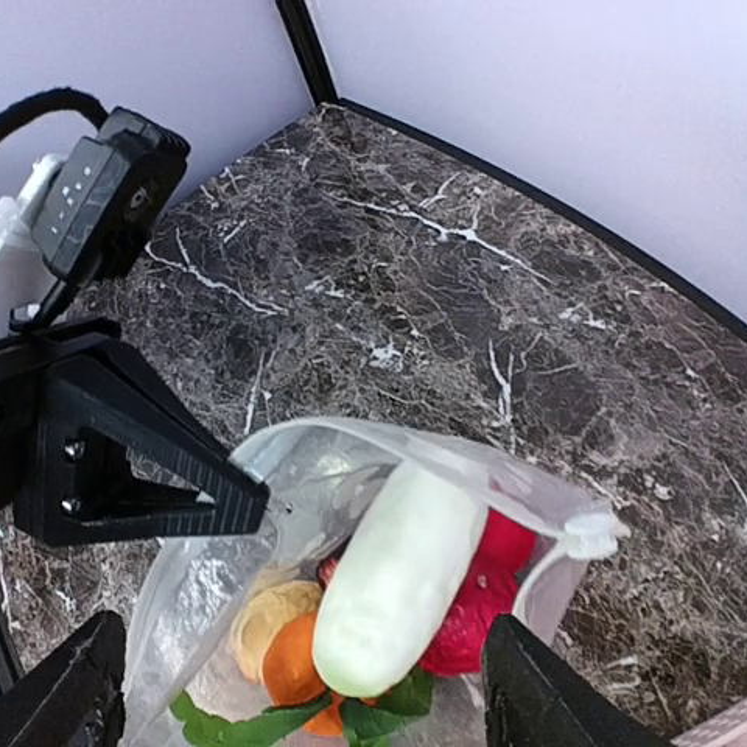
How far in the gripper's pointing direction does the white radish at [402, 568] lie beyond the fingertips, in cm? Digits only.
9.9

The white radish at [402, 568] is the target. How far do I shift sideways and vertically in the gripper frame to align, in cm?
right 4.2, then down 8.2

